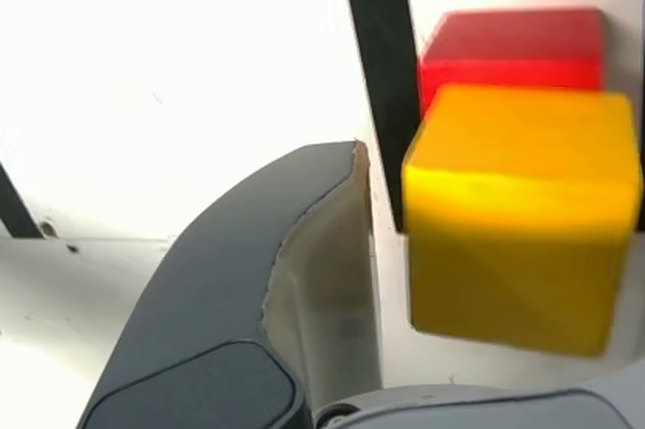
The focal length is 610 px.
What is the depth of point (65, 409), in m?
0.359
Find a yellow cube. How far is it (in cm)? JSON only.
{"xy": [523, 178], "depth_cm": 10.1}
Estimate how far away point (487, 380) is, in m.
0.245
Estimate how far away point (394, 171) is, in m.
0.204
